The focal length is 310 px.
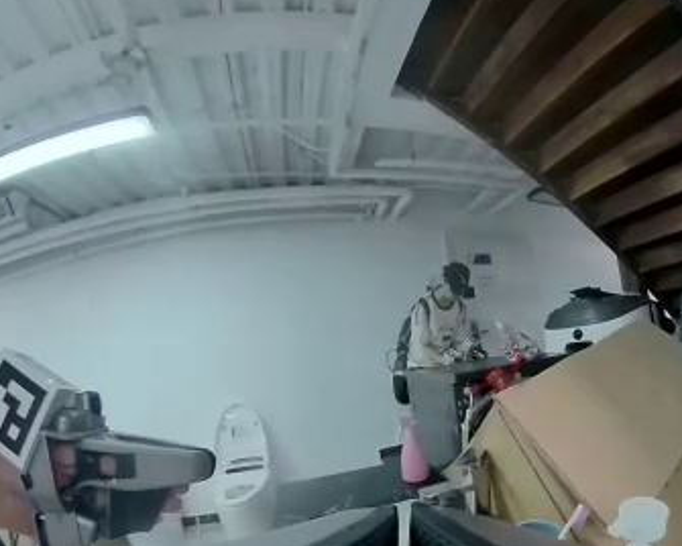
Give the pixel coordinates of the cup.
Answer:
(540, 530)

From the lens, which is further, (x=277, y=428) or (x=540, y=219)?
(x=540, y=219)

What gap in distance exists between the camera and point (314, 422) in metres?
2.38

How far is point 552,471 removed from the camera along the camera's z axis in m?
0.31

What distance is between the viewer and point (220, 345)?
2.48 meters

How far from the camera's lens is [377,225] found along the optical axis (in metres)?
2.98

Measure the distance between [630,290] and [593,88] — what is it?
1.63 meters

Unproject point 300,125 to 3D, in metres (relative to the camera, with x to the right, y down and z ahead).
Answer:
(-0.307, -1.049, 2.212)

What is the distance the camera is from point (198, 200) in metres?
2.38

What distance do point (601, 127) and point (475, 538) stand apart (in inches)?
77.14

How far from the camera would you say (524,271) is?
3082mm

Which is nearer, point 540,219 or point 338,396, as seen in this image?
point 338,396

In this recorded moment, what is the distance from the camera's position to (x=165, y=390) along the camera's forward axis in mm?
2311

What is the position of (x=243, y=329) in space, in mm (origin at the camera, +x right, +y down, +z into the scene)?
(-821, 440, 2544)

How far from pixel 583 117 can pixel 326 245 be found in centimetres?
216.1

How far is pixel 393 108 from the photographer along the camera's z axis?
184.9 cm

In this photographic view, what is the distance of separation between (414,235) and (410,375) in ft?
6.26

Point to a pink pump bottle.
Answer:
[414,453]
